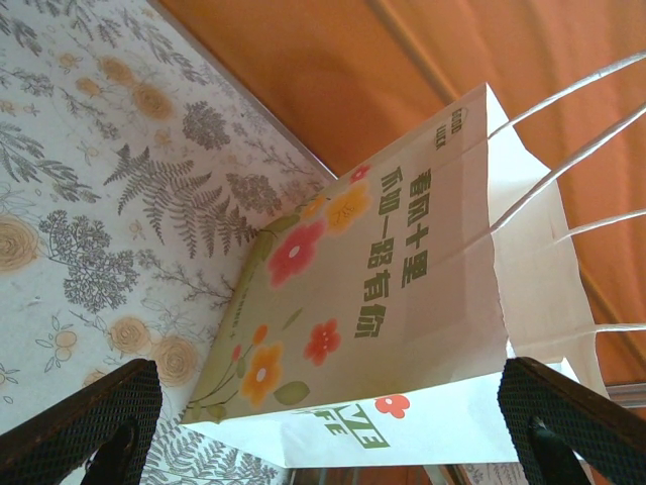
Q1. Looking at the gripper, is the paper bag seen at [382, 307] off to its left or its right?
A1. Right, as far as I can tell.

Q2. Estimate how much forward motion is left before the fingertips come level with the paper bag.
A2. About 10.4 centimeters along the axis.

